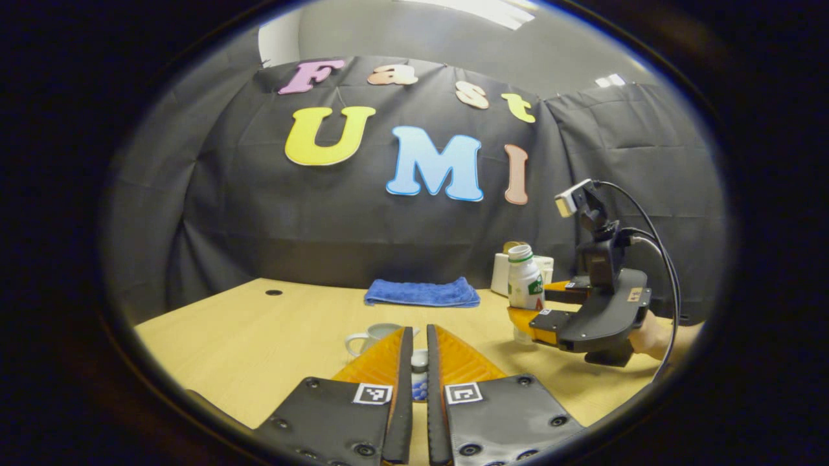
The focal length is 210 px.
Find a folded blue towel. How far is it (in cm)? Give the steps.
Location: (421, 292)
Edges: (367, 292), (476, 292)
Size in pixels = 476 - 367 = 109 px
Actual size ≈ 35.3 cm
Depth = focal length * actual size / size in pixels = 210 * 35.3 / 109 = 68.0 cm
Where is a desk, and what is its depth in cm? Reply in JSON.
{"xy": [259, 336], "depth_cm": 28.8}
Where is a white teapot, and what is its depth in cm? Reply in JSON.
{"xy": [369, 336], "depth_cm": 28.2}
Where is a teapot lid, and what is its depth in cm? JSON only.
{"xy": [420, 358], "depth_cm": 9.6}
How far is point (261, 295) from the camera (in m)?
0.511
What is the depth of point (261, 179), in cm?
59.5
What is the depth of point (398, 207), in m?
0.719
